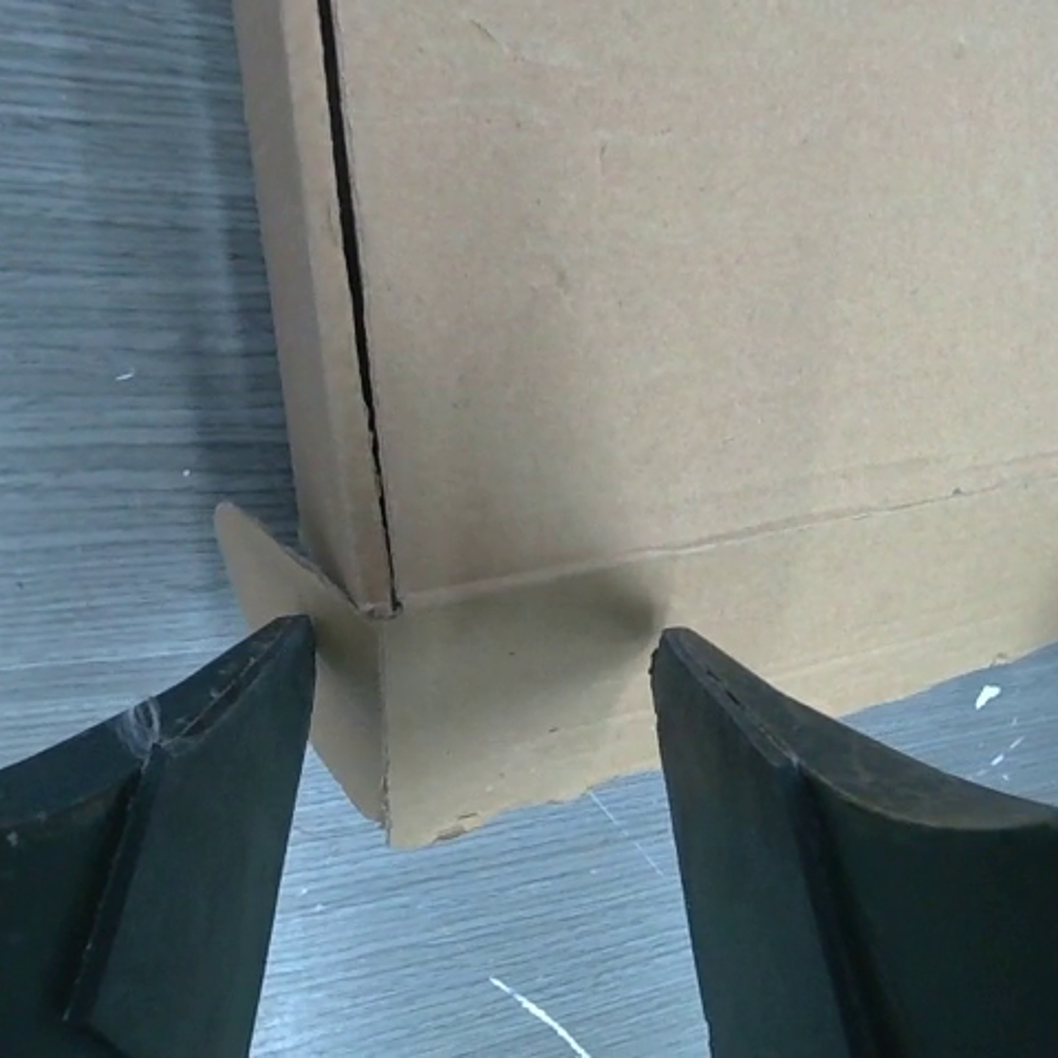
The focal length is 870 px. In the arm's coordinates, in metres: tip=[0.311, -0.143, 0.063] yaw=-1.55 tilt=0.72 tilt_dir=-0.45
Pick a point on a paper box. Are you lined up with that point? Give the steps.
Paper box: at (759, 325)
Where the gripper would land if lowered straight down: (475, 631)
Offset right in the picture: about 0.042 m
Offset up in the picture: about 0.052 m
Picture right, in the arm's axes = (cos(yaw), sin(yaw)) = (cos(-1.55), sin(-1.55)) = (0.021, -1.000)
Picture up, in the arm's axes = (-sin(yaw), cos(yaw)) = (1.000, 0.021)
Move = offset right * picture right + offset up * picture up = 0.042 * (0.021, -1.000) + 0.052 * (1.000, 0.021) = (0.053, -0.041) m
New position = tip + move = (0.311, -0.143) + (0.053, -0.041) = (0.364, -0.184) m
Length of the move = sqrt(0.053^2 + (-0.041)^2) = 0.067 m
Lined up (within 0.02 m)? 0.067 >= 0.02, so no
